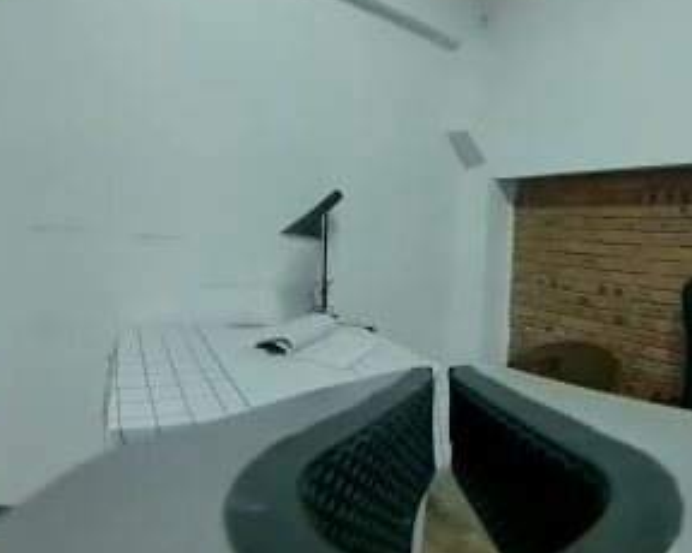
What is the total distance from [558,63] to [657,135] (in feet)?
1.991

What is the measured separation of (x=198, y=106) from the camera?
45.95 inches

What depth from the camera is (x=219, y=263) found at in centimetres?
129.8

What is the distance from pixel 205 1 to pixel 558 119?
155.2cm

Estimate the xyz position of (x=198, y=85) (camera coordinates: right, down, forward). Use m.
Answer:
(-0.543, -0.632, 1.149)

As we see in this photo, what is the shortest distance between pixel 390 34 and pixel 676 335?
6.034 ft

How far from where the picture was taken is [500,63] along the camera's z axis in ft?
5.152

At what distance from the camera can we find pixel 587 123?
120.9cm

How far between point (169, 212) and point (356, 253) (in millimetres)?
737

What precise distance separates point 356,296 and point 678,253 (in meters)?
1.344

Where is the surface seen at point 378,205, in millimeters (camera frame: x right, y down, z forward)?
(137, -308, 1572)

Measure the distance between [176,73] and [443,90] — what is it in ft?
4.138

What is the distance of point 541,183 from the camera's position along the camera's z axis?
1.603m

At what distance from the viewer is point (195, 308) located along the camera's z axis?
1.279 m

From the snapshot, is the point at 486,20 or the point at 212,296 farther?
the point at 486,20

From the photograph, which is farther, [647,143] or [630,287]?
[630,287]

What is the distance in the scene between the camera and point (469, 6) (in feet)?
5.155

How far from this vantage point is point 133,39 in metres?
1.015

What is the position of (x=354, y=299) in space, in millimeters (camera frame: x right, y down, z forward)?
(34, 98, 1575)

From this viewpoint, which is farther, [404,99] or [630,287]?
[404,99]

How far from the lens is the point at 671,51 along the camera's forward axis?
2.732 feet
